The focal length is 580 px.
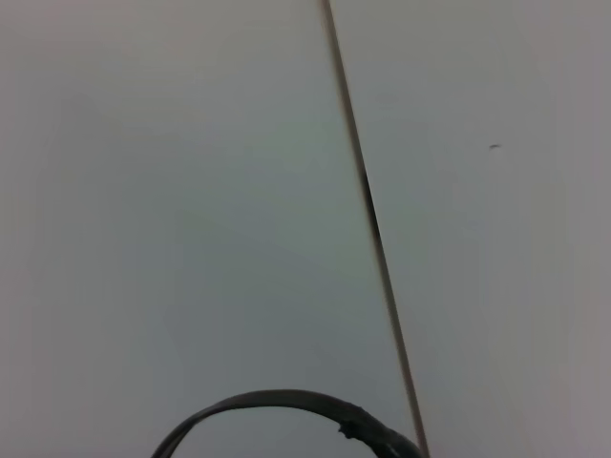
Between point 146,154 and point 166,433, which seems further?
point 166,433

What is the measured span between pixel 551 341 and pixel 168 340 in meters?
0.268

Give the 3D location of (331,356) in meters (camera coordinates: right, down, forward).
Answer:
(0.014, 0.087, 0.399)

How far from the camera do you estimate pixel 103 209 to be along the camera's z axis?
1.417ft

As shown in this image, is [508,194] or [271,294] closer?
[508,194]

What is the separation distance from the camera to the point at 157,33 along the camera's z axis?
38.9cm

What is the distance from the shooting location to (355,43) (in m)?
0.347

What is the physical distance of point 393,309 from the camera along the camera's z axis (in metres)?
0.377

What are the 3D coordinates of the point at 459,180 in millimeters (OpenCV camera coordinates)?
(88, -29, 344)

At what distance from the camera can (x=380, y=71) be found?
1.133ft

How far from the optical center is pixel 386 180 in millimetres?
359

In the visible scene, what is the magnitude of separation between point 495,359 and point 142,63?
302mm

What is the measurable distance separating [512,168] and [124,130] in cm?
26.2

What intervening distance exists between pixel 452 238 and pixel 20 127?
0.328 m

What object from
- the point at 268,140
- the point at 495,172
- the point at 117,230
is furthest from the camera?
the point at 117,230

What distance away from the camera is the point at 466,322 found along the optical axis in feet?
1.191

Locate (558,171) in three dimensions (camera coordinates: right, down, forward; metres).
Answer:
(0.138, -0.033, 0.326)

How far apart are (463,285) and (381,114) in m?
0.117

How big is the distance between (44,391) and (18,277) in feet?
0.328

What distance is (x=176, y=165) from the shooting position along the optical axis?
405 mm

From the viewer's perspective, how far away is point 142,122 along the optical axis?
0.406m

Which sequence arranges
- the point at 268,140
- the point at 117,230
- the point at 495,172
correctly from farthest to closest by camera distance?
the point at 117,230, the point at 268,140, the point at 495,172

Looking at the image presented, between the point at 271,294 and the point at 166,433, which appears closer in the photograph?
the point at 271,294
